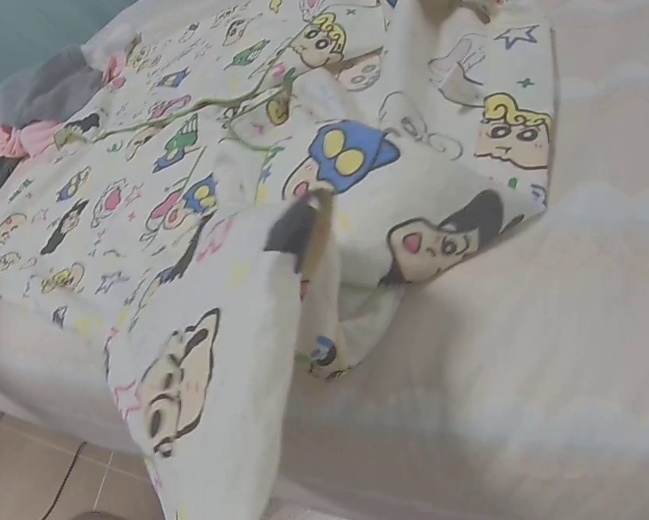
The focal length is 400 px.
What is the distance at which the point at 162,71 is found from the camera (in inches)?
18.44

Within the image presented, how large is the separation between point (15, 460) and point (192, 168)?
1087 millimetres

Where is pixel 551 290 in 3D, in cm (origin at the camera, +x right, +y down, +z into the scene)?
(7.6, 0.7, 13.4)

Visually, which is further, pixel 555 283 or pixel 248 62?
pixel 248 62

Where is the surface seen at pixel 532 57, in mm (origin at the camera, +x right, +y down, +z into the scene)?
(101, -99, 189)

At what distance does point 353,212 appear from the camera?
0.149m

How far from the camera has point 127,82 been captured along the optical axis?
52.0cm

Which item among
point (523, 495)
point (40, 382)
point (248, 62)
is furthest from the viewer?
point (248, 62)

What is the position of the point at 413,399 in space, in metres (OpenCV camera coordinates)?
(0.032, 0.046, 0.137)

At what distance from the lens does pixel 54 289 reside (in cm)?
26.6

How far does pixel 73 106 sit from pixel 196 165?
50.9 cm

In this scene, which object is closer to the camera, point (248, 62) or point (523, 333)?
point (523, 333)

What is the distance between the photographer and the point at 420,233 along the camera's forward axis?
147mm

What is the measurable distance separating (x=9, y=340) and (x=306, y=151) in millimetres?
311

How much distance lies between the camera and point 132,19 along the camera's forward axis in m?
1.076

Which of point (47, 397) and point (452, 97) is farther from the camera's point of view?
point (47, 397)

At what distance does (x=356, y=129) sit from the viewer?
6.48 inches

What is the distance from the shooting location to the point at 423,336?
145 millimetres

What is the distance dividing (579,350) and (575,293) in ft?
0.061

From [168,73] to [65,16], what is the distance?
1811mm

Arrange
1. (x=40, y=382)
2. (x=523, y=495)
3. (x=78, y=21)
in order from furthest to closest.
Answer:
(x=78, y=21) > (x=40, y=382) > (x=523, y=495)

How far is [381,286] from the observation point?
0.155 metres

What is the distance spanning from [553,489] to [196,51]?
0.496m
